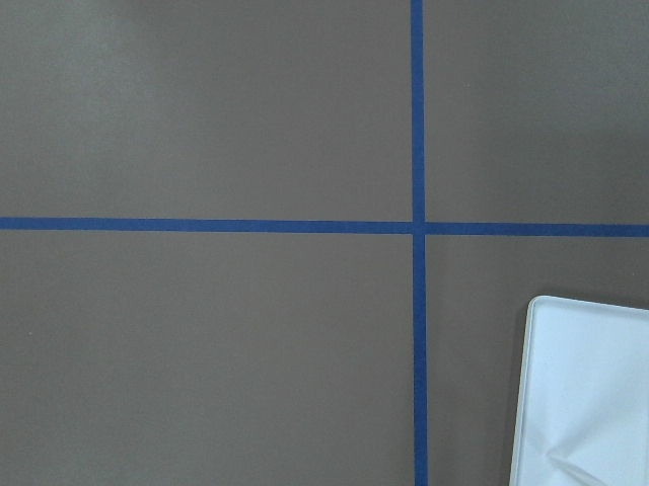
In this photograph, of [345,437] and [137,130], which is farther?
[137,130]

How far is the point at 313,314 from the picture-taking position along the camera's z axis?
1.226ft

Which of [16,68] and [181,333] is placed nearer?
[181,333]

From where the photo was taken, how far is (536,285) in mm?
372

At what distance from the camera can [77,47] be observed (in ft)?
1.327

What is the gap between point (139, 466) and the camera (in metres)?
0.364

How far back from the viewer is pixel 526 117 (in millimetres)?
387

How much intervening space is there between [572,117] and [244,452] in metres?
0.375

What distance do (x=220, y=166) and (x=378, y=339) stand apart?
19.0 cm

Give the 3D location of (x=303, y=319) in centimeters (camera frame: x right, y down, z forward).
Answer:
(-1.7, 5.8, 37.3)

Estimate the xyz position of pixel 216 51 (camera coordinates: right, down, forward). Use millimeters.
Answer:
(-92, -166, 401)

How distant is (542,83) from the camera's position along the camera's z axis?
39.0 cm

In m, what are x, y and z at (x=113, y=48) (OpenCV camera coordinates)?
(-0.182, -0.170, 0.404)

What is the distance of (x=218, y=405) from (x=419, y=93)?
0.300m

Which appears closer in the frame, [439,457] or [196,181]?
[439,457]

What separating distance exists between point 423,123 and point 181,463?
332 mm

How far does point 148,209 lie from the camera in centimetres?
38.7

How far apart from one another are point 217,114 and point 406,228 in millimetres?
183

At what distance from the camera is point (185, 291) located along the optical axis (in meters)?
0.379

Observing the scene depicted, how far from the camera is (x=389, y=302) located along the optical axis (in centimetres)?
37.3

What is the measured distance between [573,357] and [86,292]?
38.7cm
